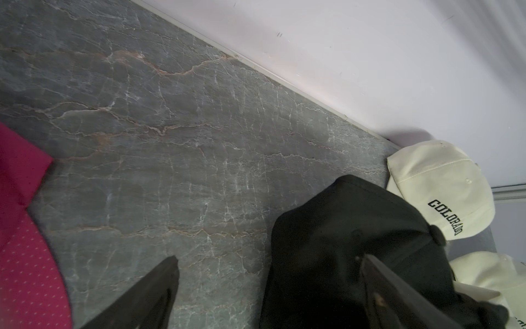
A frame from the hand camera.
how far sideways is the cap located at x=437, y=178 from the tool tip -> 285 mm right
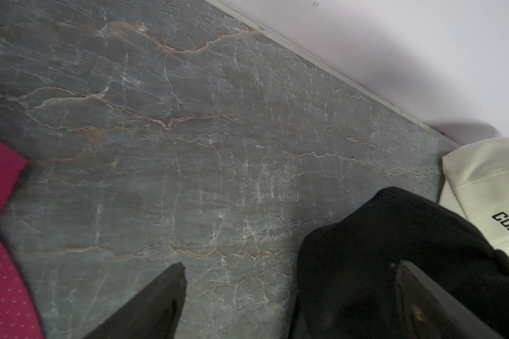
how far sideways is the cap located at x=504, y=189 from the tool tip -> 292 mm right
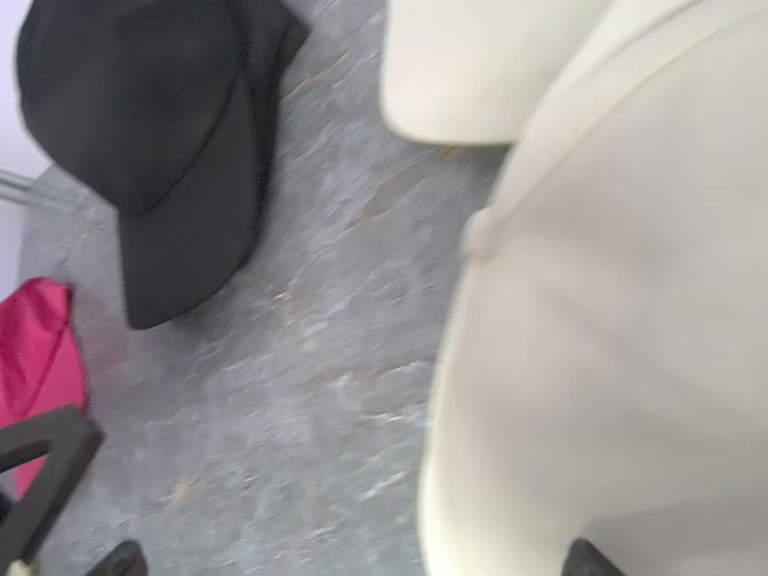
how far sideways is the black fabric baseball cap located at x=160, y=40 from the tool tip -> 109 mm left
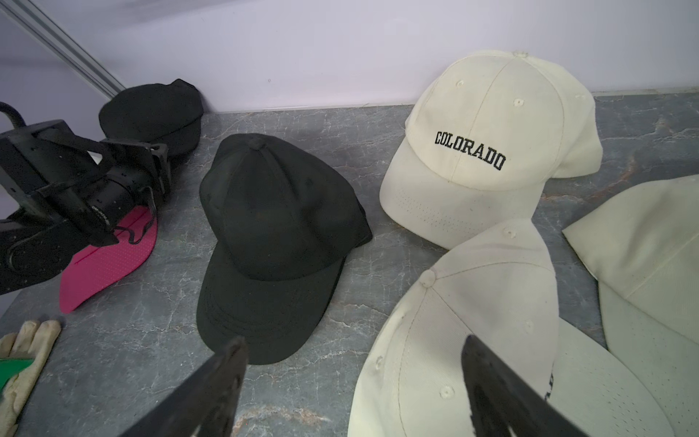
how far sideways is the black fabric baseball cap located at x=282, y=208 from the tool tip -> 68 mm left
